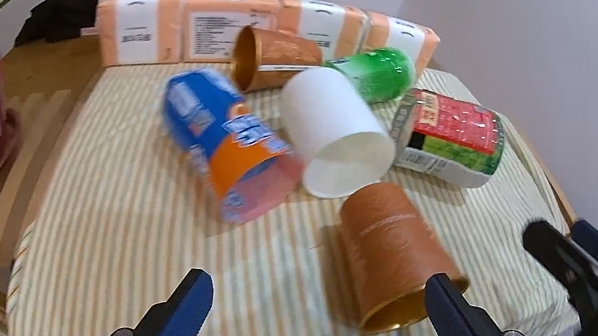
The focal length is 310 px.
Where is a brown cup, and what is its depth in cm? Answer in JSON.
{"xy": [393, 251], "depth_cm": 16.7}
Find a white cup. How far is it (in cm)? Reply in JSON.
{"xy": [346, 151], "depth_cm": 21.4}
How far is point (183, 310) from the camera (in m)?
0.086
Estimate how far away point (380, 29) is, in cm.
35.3
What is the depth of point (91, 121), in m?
0.241
